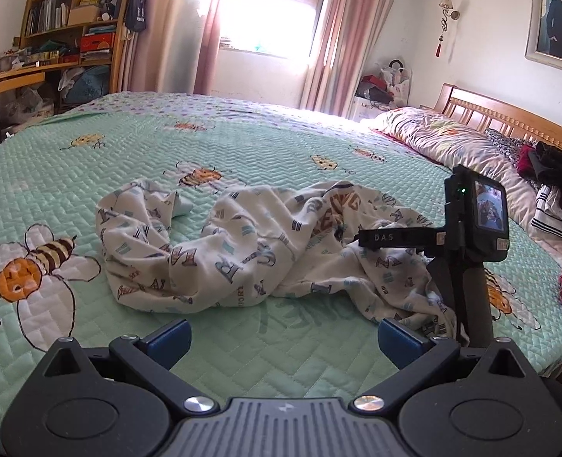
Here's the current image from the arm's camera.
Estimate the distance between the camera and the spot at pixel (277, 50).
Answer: 8.3 ft
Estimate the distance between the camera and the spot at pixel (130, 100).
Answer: 3.8 ft
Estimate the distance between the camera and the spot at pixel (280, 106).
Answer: 5.3 ft
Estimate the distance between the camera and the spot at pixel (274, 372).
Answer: 0.6 ft
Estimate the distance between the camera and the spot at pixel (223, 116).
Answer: 3.4 ft
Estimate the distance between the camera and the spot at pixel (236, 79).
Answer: 7.5 ft
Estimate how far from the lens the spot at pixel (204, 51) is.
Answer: 6.6 ft
